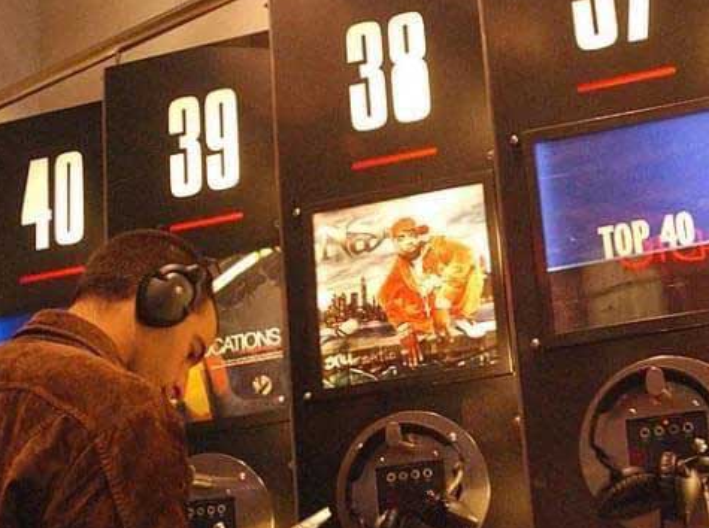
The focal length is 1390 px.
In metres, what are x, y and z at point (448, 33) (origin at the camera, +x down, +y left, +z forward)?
(-0.52, -0.21, 3.18)

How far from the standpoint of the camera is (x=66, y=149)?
3.93 m

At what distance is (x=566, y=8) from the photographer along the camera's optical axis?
292cm

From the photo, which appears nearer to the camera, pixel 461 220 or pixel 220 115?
pixel 461 220

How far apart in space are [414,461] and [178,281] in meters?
0.68

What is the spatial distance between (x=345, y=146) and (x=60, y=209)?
104 centimetres

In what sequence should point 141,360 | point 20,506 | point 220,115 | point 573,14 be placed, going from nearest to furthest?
point 20,506 < point 141,360 < point 573,14 < point 220,115

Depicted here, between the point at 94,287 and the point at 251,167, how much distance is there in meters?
1.05

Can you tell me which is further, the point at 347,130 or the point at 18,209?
the point at 18,209

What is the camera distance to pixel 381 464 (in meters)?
2.88

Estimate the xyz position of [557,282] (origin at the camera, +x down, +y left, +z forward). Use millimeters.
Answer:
(37, -405, 2756)

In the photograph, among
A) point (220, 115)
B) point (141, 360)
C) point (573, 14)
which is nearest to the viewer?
point (141, 360)

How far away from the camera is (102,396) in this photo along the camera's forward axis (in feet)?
6.83

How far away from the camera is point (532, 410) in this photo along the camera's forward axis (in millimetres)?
2701

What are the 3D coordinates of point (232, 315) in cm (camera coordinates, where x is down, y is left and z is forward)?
(12, 29, 334)

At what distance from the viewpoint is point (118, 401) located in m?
2.08

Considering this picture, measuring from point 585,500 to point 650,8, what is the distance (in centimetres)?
102

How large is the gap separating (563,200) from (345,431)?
0.68m

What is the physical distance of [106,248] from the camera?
2529mm

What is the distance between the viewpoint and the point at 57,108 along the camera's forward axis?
15.0 feet

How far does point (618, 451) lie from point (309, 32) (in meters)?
1.30

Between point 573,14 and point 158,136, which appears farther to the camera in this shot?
point 158,136

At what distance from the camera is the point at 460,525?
276 centimetres
